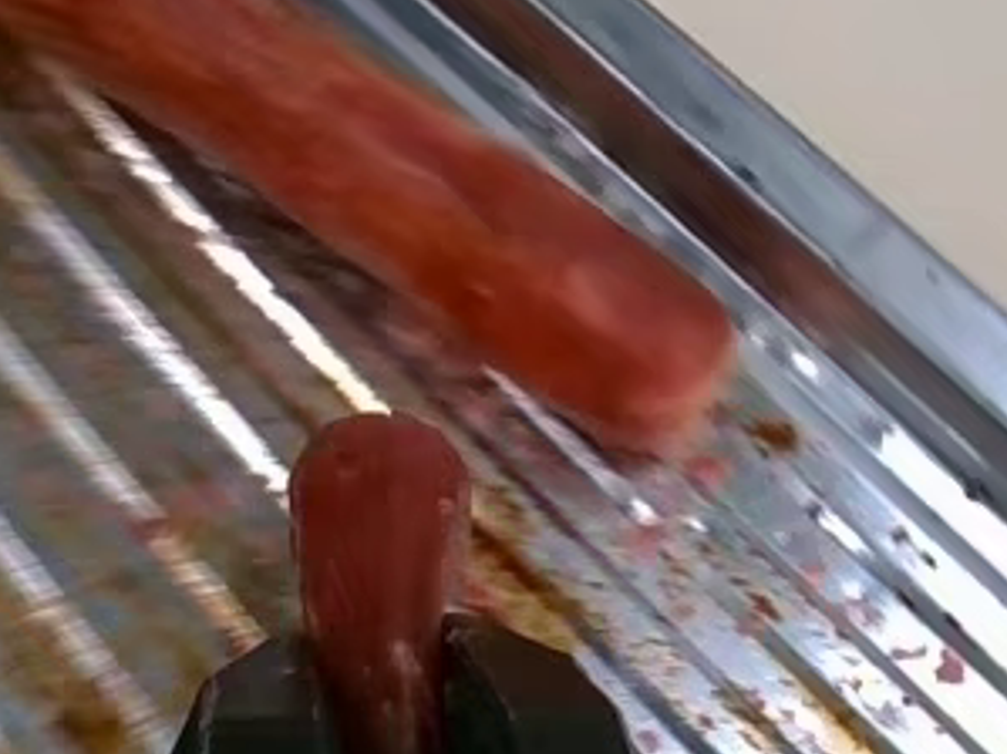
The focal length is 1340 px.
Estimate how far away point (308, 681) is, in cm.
8.6
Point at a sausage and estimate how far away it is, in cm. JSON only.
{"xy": [577, 307], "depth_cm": 13.3}
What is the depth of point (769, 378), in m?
0.14
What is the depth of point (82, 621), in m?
0.13
